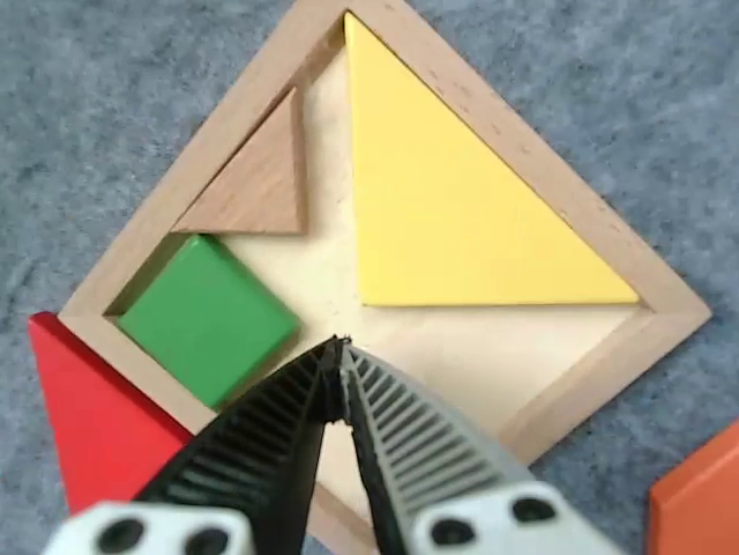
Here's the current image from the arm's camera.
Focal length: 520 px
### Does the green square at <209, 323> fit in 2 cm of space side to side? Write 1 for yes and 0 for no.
0

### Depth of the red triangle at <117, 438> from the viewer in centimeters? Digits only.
15.3

